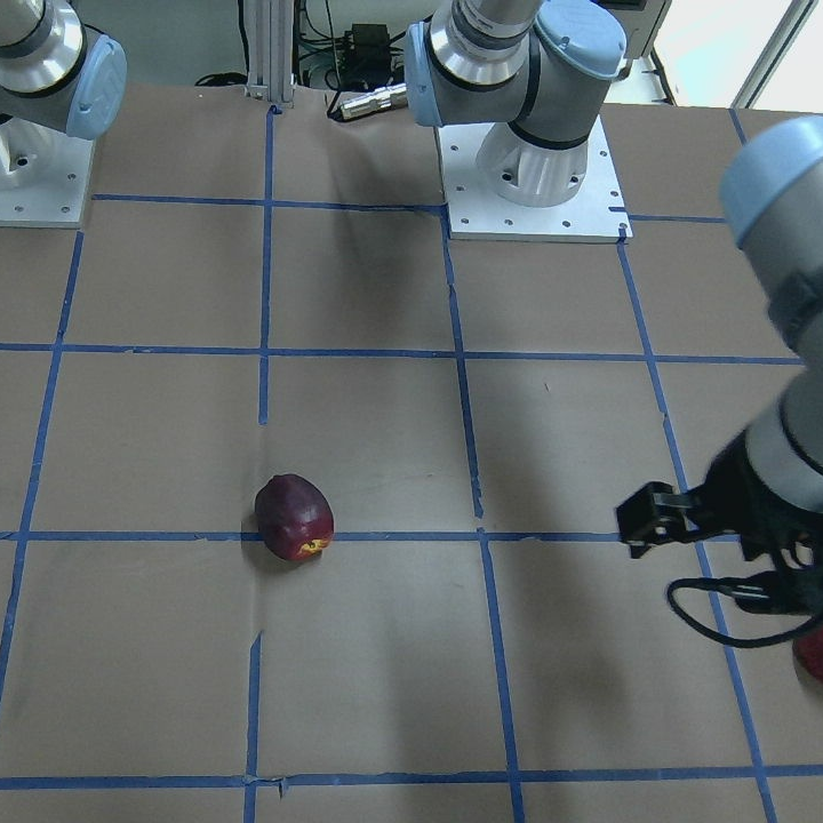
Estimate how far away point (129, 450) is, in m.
0.90
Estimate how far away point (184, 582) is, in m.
0.82
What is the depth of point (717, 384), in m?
0.98
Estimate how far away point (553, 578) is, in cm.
84.3
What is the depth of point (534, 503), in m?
0.89
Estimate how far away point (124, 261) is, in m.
1.03
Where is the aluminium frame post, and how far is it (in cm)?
(271, 22), 108.8 cm
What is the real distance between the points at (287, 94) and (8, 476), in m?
0.69
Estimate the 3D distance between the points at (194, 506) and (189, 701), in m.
0.20
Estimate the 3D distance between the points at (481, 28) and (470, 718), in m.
0.70
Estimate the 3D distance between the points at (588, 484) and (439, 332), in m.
0.26
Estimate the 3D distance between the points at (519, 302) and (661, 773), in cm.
56.3
